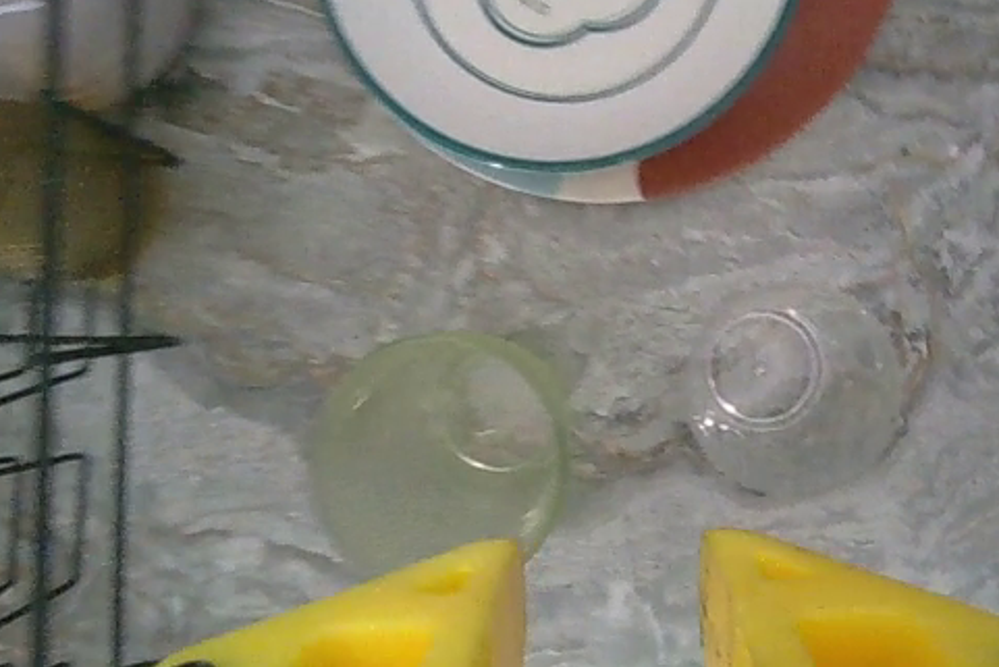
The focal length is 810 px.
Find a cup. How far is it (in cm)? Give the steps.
Position in the image: (441, 451)
Opposite edges: (308, 467), (568, 433)
Size in pixels = √((568 − 308)² + (467 − 433)²) = 262 px
Actual size ≈ 8.0 cm
Distance = focal length × actual size ÷ size in pixels = 810 × 8.0 ÷ 262 = 24.7 cm
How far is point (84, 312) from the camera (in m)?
0.367
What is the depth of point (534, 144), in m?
0.329
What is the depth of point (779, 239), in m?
0.356
